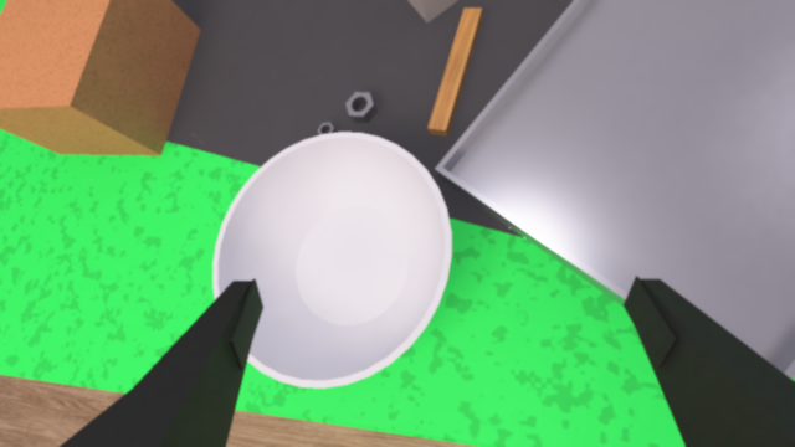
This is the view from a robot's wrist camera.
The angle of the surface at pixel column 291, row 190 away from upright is 37 degrees.
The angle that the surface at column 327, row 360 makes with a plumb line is 37 degrees.
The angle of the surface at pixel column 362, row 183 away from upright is 48 degrees.
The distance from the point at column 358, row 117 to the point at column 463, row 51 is 7.2 cm.
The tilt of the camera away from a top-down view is 24 degrees.
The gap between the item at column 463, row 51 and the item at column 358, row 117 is 3.7 cm.
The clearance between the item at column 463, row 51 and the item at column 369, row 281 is 3.4 cm.
